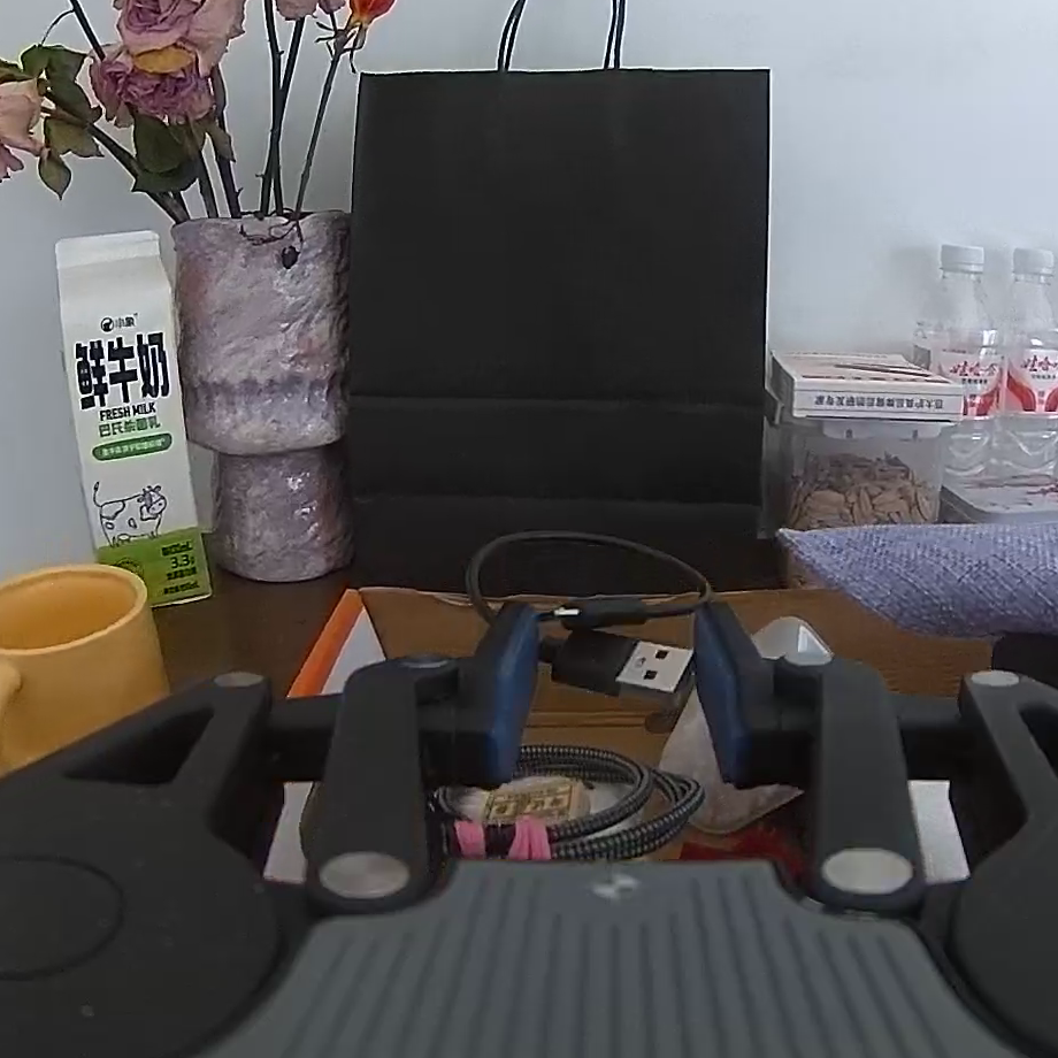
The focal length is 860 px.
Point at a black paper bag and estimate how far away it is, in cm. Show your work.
Location: (562, 238)
Opposite edges: (353, 261), (765, 263)
Apparent span = √((765 - 353)² + (263 - 261)²) = 412 px
Actual span ≈ 24.6 cm
Distance from the camera = focal length × actual span / apparent span = 860 × 24.6 / 412 = 51.3 cm
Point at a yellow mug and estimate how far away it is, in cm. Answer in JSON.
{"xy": [63, 653], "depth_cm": 28.2}
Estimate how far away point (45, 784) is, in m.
0.062
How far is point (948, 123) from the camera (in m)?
0.591
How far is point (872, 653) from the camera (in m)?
0.385
